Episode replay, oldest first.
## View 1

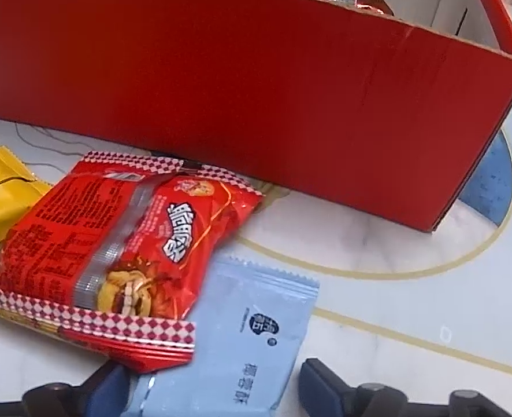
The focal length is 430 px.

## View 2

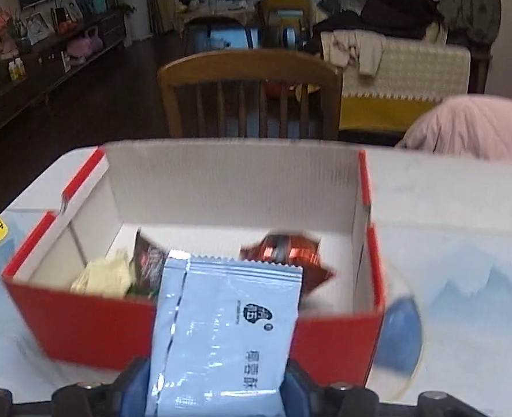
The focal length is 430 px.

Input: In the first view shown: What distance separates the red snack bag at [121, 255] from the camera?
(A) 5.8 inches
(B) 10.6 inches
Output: (A) 5.8 inches
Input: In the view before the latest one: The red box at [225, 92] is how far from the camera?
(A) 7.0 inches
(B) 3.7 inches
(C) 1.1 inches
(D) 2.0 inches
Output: (A) 7.0 inches
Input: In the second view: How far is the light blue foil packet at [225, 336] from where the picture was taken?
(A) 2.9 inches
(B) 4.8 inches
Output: (B) 4.8 inches
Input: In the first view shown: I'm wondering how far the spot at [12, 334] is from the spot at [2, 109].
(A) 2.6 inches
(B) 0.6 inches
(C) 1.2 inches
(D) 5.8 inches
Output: (D) 5.8 inches
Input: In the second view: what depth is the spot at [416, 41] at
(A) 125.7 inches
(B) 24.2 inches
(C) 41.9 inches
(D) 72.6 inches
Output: (D) 72.6 inches
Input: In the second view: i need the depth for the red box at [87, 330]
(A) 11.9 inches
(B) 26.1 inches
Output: (A) 11.9 inches
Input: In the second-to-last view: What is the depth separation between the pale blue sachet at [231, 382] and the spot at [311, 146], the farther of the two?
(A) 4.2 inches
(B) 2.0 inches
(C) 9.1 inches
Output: (B) 2.0 inches
